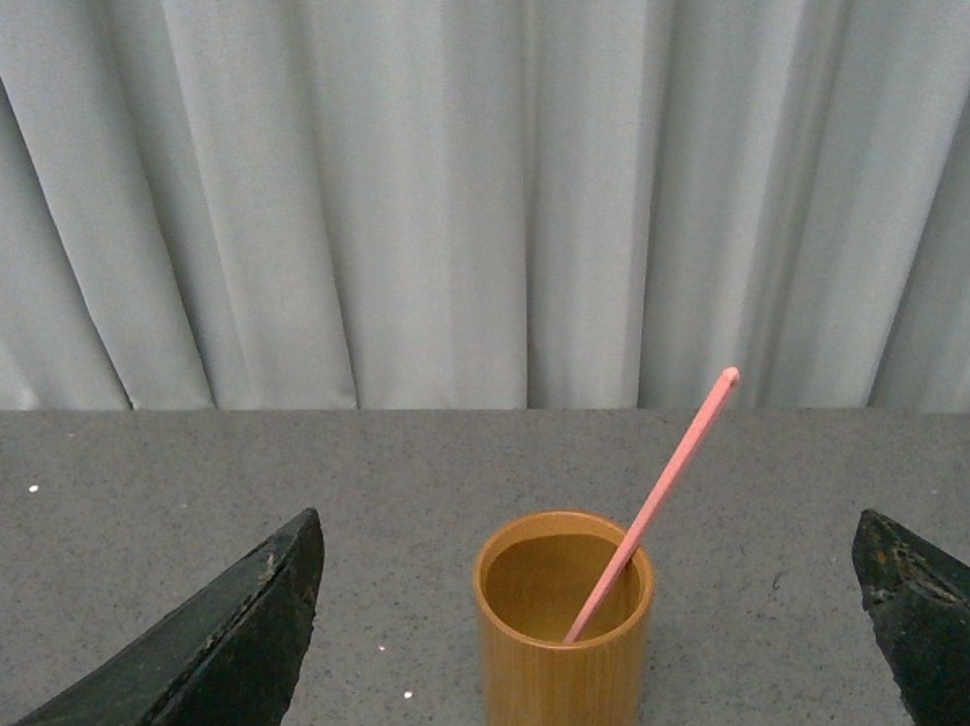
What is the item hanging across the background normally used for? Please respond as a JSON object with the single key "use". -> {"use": "covering a window or screening off an area"}
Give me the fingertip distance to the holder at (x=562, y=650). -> 184mm
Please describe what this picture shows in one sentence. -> A brown cylindrical cup holding a slender pink stick stands on a speckled grey surface between two dark gripper fingers, with a pale grey curtain behind it.
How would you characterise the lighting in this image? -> Soft, even and rather muted
